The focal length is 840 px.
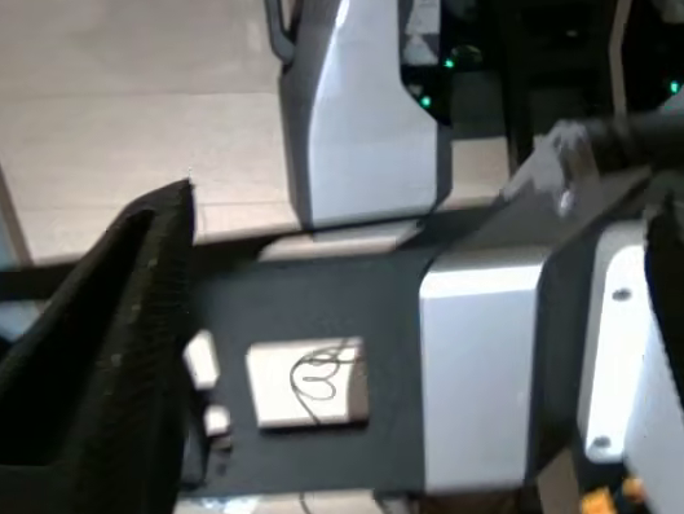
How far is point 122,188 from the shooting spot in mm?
1276

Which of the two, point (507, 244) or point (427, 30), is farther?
point (427, 30)

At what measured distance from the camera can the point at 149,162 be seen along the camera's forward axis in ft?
4.100

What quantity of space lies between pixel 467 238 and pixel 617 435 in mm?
125

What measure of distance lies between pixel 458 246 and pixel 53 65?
0.940 m

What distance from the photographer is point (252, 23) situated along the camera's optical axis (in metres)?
1.094

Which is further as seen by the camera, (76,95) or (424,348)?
(76,95)

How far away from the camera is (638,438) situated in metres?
0.384

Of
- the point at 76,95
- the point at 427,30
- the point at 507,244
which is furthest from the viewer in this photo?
the point at 76,95

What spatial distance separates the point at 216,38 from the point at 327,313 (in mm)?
833

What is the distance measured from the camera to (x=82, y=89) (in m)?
1.163

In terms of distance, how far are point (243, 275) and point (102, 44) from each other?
864mm

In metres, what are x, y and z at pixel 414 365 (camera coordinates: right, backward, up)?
(0.032, -0.367, -0.047)

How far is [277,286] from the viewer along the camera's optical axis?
34.9 centimetres

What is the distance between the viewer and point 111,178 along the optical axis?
1268mm

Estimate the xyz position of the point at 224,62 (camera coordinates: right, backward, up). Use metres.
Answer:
(-0.159, -1.133, 0.262)

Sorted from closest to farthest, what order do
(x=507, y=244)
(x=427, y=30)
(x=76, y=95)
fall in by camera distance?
(x=507, y=244), (x=427, y=30), (x=76, y=95)

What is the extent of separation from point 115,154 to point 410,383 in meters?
0.961

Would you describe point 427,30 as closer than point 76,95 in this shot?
Yes

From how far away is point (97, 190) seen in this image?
1283 mm

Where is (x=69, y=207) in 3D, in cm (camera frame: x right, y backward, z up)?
(-42.3, -130.7, 7.7)

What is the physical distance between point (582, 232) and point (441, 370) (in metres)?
0.085

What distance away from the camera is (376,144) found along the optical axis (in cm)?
91.2
